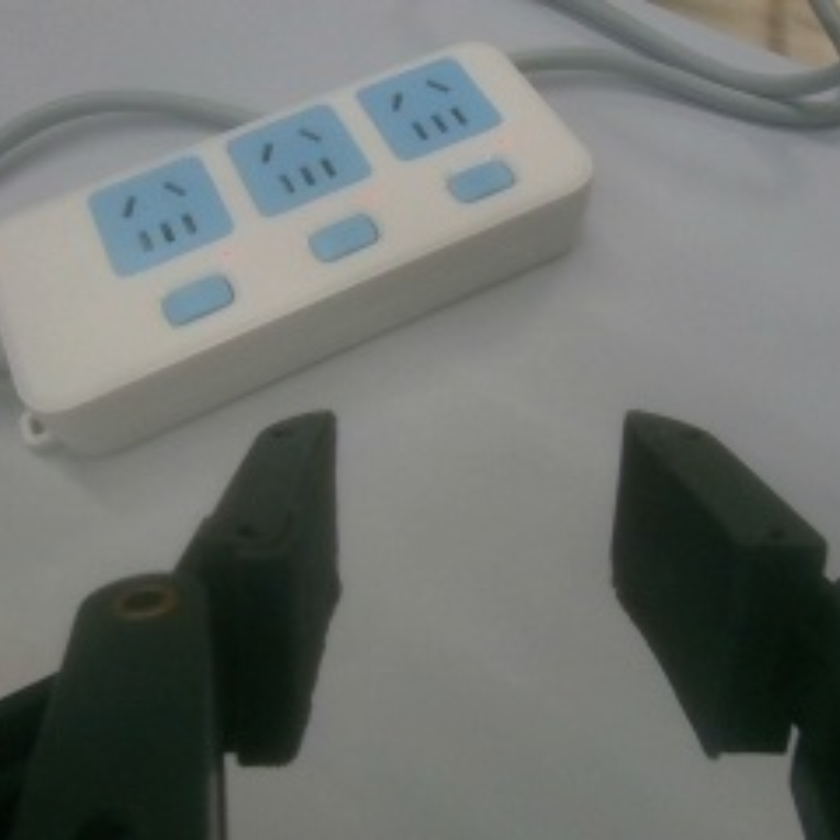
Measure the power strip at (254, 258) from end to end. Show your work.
True span: about 16.5 cm
Endpoints: (8, 354), (569, 136)
Apparent span = sqrt((569 - 8)^2 + (354 - 136)^2) = 602 px
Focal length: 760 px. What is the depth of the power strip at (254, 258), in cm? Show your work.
Distance from the camera = focal length * true span / apparent span = 760 * 16.5 / 602 = 20.8 cm
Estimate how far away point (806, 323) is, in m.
0.223
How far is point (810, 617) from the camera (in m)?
0.071
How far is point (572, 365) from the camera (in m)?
0.220
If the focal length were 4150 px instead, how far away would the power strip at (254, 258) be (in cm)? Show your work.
Distance from the camera = focal length * true span / apparent span = 4150 * 16.5 / 602 = 113.7 cm
